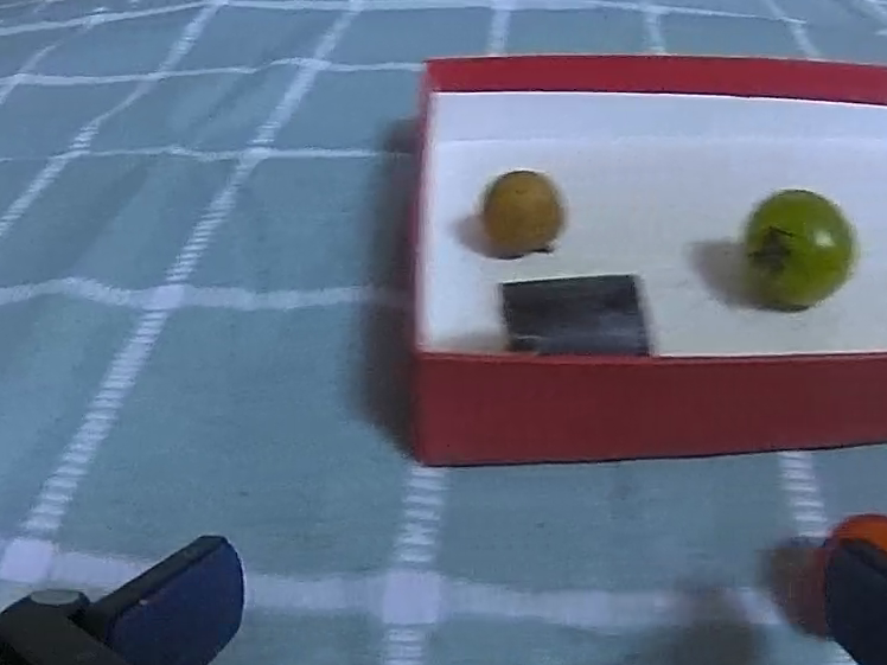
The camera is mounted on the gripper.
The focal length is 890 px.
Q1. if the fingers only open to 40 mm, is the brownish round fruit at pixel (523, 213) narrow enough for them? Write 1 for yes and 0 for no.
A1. 1

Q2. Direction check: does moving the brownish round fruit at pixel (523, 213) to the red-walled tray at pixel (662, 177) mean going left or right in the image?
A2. right

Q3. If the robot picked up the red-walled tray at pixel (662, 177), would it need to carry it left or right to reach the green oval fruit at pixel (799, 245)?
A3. right

